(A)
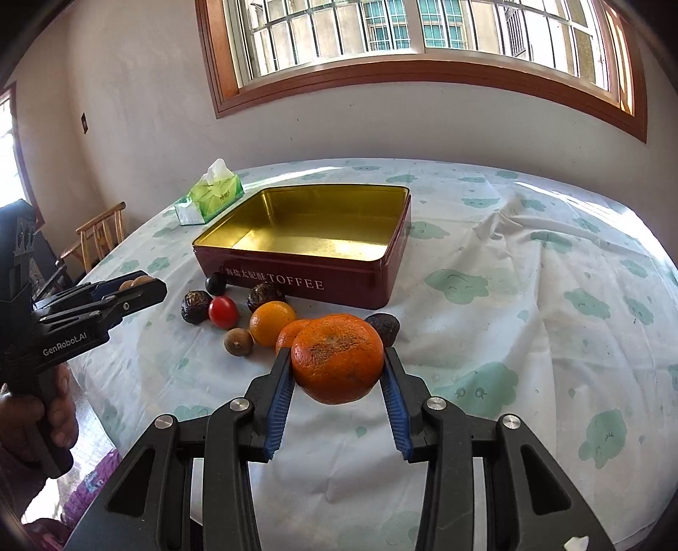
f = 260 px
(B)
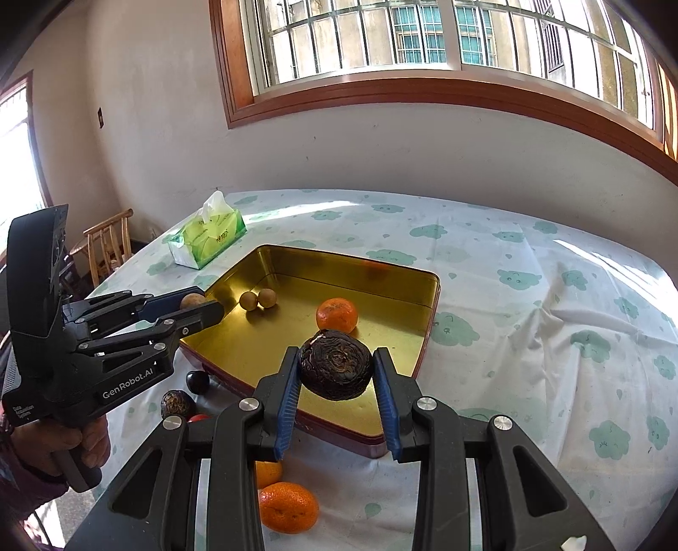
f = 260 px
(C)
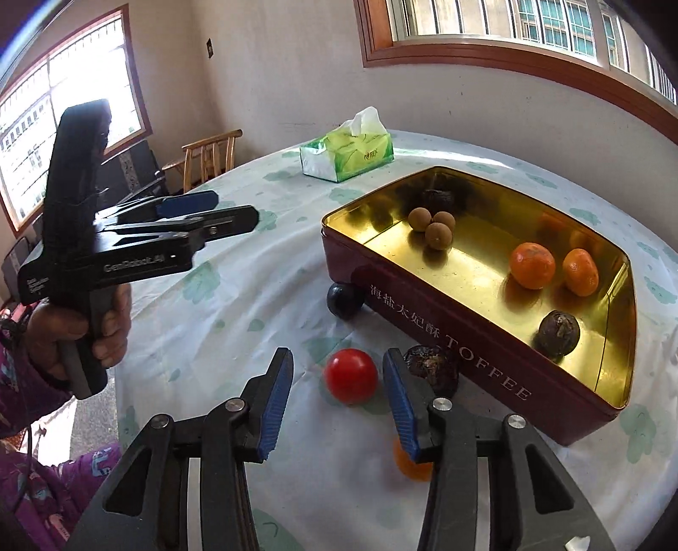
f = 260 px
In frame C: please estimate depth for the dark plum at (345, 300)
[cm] From the lens, the dark plum at (345, 300) is about 17.5 cm away.
